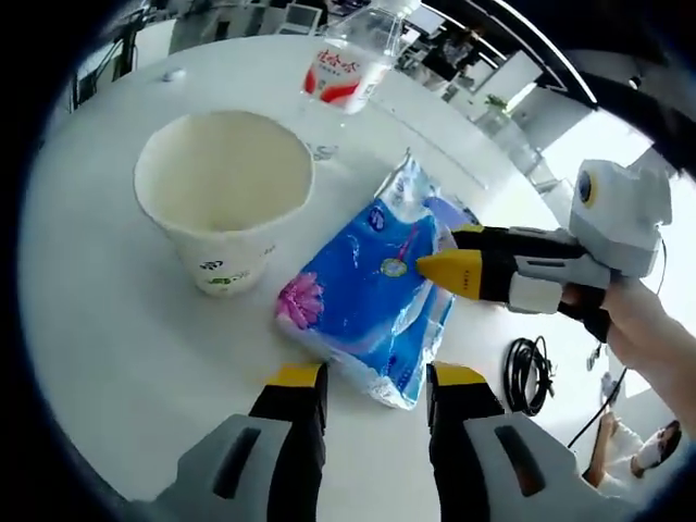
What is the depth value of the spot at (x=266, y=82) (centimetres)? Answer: Around 22.9 centimetres.
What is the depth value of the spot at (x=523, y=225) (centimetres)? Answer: Around 44.2 centimetres.
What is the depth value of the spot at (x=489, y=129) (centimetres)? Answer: Around 156.3 centimetres.
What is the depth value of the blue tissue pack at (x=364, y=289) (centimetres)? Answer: Around 13.8 centimetres.
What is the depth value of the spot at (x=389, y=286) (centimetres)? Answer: Around 14.0 centimetres.
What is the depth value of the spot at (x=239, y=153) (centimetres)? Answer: Around 8.4 centimetres.
